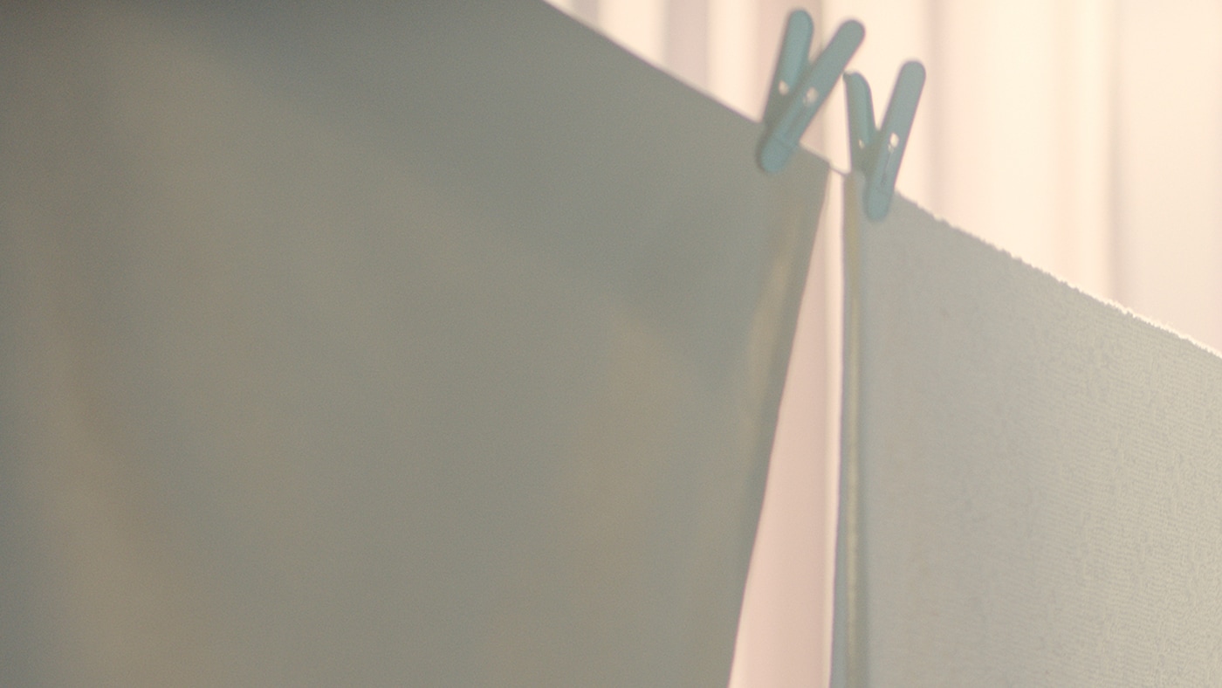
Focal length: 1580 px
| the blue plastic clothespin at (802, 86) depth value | 657 millimeters. |
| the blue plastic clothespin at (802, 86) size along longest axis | 72 millimeters. |
